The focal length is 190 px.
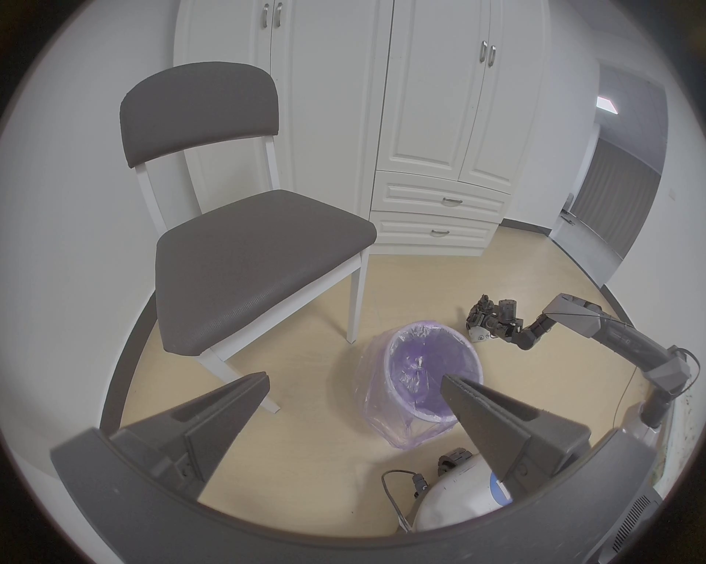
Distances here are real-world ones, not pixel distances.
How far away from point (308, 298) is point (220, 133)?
1.434ft

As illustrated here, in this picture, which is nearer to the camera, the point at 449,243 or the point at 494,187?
the point at 494,187

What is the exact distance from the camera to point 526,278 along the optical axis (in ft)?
3.308

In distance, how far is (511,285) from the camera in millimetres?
941

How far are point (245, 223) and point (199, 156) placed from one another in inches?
23.46

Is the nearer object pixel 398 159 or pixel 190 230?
pixel 190 230

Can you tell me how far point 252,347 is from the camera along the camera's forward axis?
60.8cm

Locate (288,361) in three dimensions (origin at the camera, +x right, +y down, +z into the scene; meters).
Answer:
(-0.210, 0.258, 0.582)

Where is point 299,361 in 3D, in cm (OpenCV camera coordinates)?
(-17.6, 25.6, 58.7)

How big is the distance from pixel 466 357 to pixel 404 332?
16.7 centimetres

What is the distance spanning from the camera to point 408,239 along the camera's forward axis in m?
0.974

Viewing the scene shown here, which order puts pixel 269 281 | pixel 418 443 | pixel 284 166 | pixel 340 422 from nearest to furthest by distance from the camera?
pixel 269 281
pixel 418 443
pixel 340 422
pixel 284 166

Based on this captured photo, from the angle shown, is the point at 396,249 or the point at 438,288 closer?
the point at 438,288

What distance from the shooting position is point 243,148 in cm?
57.0

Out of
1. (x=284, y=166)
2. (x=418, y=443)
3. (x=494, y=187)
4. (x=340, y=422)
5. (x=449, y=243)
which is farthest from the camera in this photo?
(x=449, y=243)

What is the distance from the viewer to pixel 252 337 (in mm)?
259

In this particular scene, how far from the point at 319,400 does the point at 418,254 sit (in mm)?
891

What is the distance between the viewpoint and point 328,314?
735 millimetres

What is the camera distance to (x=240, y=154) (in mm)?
581

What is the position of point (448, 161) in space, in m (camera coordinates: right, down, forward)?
(0.416, -0.533, 0.687)

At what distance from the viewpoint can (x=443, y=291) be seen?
2.848ft

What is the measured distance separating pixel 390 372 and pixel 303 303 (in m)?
0.220

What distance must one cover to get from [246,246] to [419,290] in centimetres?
76.1
